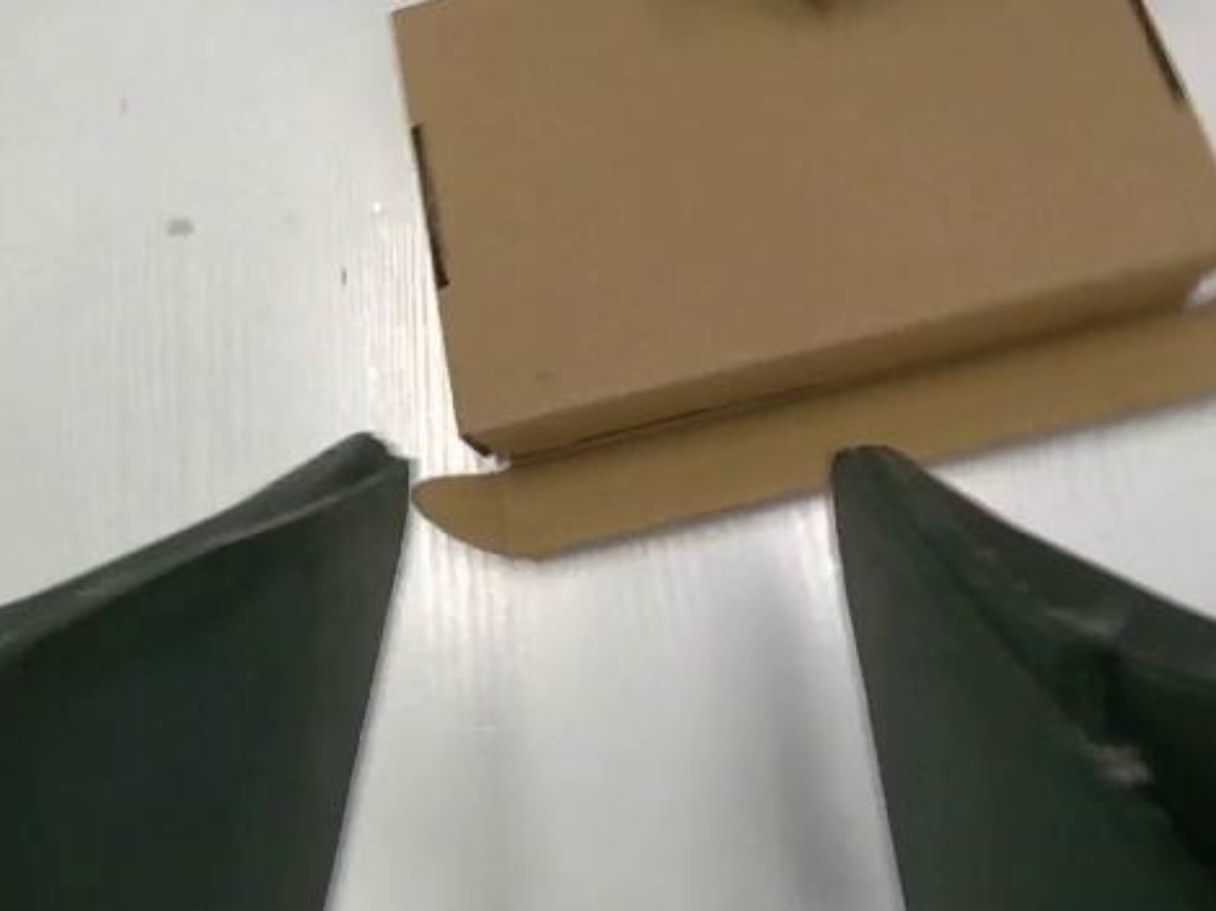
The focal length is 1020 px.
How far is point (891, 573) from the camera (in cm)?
11.0
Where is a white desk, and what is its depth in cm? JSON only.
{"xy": [120, 63], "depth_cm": 33.2}
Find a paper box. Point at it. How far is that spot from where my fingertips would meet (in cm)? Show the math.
Where the fingertips would meet: at (615, 466), depth ≈ 14.9 cm
Paper box: at (808, 221), depth ≈ 26.0 cm
Ahead = object depth − fingertip depth = 26.0 − 14.9 = 11.1 cm
Right of the fingertips ≈ 4.7 cm
Down from the fingertips ≈ -4.9 cm
Total distance = √(ahead² + right² + down²) = √(11.1² + 4.7² + (-4.9)²) = 13.0 cm
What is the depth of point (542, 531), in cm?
27.2
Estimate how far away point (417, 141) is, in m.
0.28
